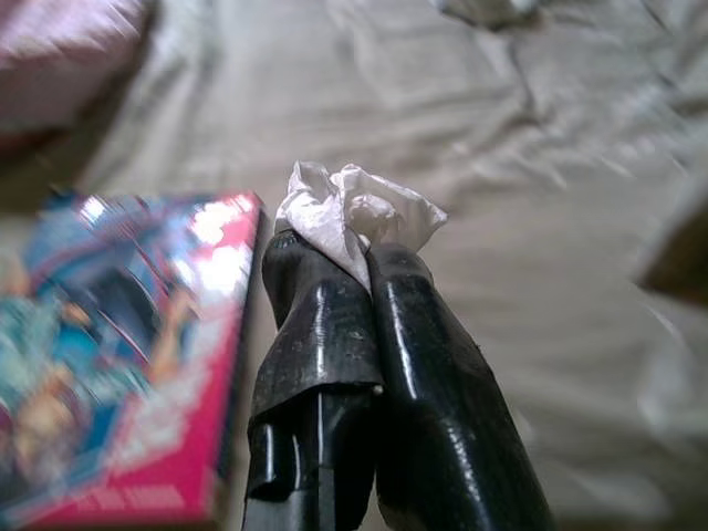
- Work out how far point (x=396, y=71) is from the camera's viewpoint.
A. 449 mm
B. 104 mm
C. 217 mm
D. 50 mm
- A.
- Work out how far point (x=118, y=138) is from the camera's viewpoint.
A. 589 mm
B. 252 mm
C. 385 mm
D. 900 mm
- C.
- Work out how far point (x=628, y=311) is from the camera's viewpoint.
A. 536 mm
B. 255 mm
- B.
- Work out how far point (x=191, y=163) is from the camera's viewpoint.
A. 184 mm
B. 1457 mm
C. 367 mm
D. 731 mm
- C.
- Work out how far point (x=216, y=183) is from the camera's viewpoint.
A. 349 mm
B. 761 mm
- A.
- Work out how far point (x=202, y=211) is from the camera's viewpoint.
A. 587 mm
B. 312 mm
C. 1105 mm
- B.
